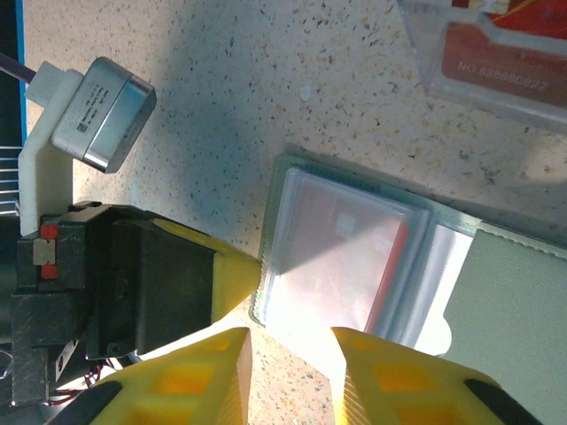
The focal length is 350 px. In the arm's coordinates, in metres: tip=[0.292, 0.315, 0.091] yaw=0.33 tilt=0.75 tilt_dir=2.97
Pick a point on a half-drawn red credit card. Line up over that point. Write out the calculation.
Half-drawn red credit card: at (526, 73)
Going straight down, the gripper lands at: (394, 281)
Offset right in the picture ≈ 0.041 m
Offset up in the picture ≈ 0.078 m
Picture right, in the arm's axes = (cos(yaw), sin(yaw)) = (cos(0.33), sin(0.33)) = (0.946, 0.324)
Picture up, in the arm's axes = (-sin(yaw), cos(yaw)) = (-0.324, 0.946)
Move = offset right * picture right + offset up * picture up = 0.041 * (0.946, 0.324) + 0.078 * (-0.324, 0.946) = (0.014, 0.087) m
New position = tip + move = (0.292, 0.315) + (0.014, 0.087) = (0.306, 0.402) m
Distance to move = sqrt(0.014^2 + 0.087^2) = 0.088 m
Lined up to begin with (within 0.02 m)? 0.088 >= 0.02, so no
